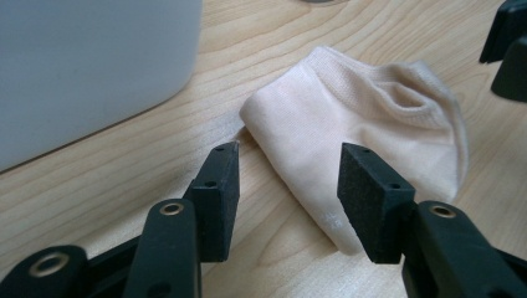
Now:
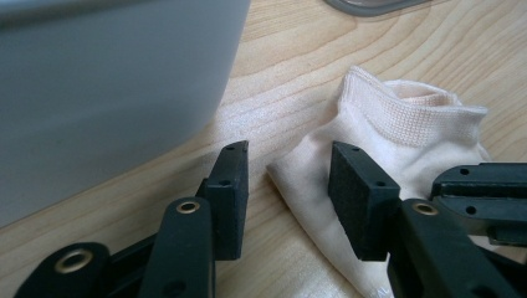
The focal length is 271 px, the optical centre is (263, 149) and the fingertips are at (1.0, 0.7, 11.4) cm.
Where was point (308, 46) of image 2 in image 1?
[269, 27]
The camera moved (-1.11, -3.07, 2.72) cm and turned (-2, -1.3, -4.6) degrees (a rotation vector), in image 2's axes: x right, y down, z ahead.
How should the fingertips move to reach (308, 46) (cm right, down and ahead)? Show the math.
In image 1: (269, 27)
Lens distortion: small
With the camera's turn undone = (269, 27) rotated by (2, 1.3, 4.6) degrees = (286, 16)
Parallax in y = 16 - 46 = -30 px
Pixels from centre = 16 - 149 = -133 px
Depth = (focal length * move down - pixels from centre * move ahead) / parallax = (271 * (-3.07) - (-133) * 2.72) / (-30) = (-831.97 - (-361.76)) / (-30) = -470.21 / (-30) = 15.7 cm
Right of the camera = (x - centre x) * depth / focal length = (308 - 263) * 15.7 / 271 = 2.6 cm
Down from the camera = (y - centre y) * depth / focal length = (46 - 149) * 15.7 / 271 = -6.0 cm
Offset = (right, down, depth) - fingertips = (2.6, -6.0, 15.7) - (1.0, 0.7, 11.4) = (1.6, -6.7, 4.3) cm
If I closed now, would that point be between the fingertips? no
